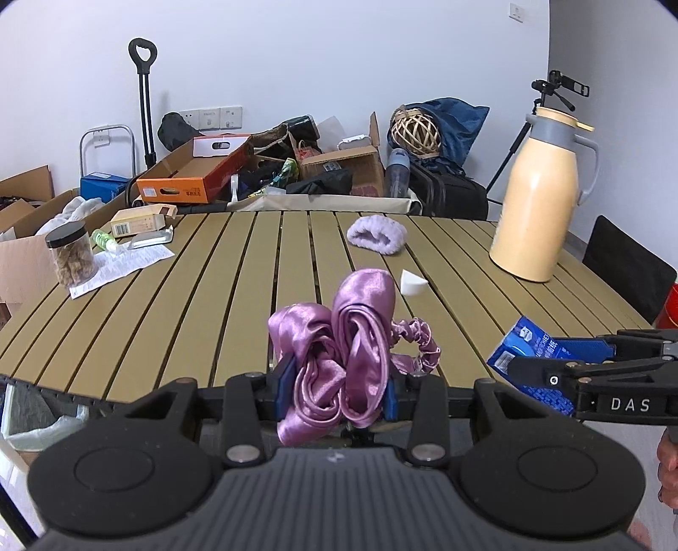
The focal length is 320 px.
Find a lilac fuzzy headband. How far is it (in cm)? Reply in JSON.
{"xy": [376, 233], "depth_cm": 53.4}
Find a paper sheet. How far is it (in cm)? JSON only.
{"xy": [127, 263], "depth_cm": 47.5}
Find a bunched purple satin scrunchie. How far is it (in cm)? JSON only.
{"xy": [348, 343], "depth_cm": 12.9}
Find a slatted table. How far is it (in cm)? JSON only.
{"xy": [212, 297], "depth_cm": 41.5}
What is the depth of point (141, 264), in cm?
47.7
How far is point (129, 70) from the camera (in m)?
0.841
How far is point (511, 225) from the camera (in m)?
0.499
